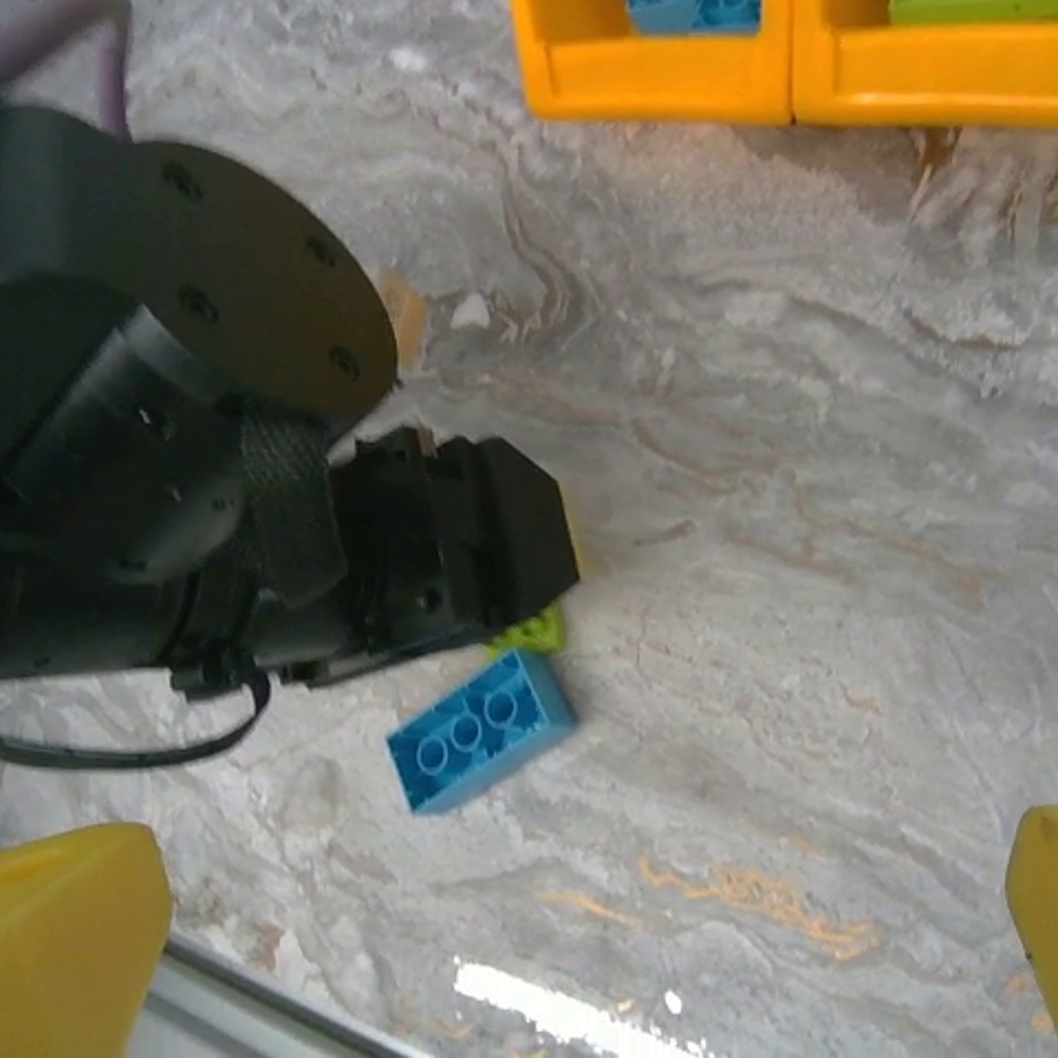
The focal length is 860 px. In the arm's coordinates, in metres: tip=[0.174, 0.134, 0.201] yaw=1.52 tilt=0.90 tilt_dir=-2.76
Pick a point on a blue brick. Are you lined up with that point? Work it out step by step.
Blue brick: at (510, 715)
Spot straight below the gripper: (887, 841)
Error right in the image ≈ -0.124 m
Error up in the image ≈ 0.045 m
Image right, in the arm's axes = (cos(yaw), sin(yaw)) = (cos(1.52), sin(1.52)) = (0.051, 0.999)
Image up, in the arm's axes = (-sin(yaw), cos(yaw)) = (-0.999, 0.051)
Move = error right * image right + error up * image up = -0.124 * (0.051, 0.999) + 0.045 * (-0.999, 0.051) = (-0.051, -0.122) m
Goal = tip + move = (0.174, 0.134) + (-0.051, -0.122) = (0.123, 0.012) m
Distance to move = sqrt((-0.051)^2 + (-0.122)^2) = 0.132 m
Lined up (within 0.02 m)? 0.132 >= 0.02, so no
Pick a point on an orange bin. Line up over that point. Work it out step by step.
Orange bin: at (587, 67)
Spot straight below the gripper: (887, 841)
Error right in the image ≈ -0.069 m
Error up in the image ≈ 0.291 m
Image right, in the arm's axes = (cos(yaw), sin(yaw)) = (cos(1.52), sin(1.52)) = (0.051, 0.999)
Image up, in the arm's axes = (-sin(yaw), cos(yaw)) = (-0.999, 0.051)
Move = error right * image right + error up * image up = -0.069 * (0.051, 0.999) + 0.291 * (-0.999, 0.051) = (-0.294, -0.054) m
Goal = tip + move = (0.174, 0.134) + (-0.294, -0.054) = (-0.120, 0.080) m
Distance to move = sqrt((-0.294)^2 + (-0.054)^2) = 0.299 m
Lined up before the move (within 0.02 m)? 0.299 >= 0.02, so no
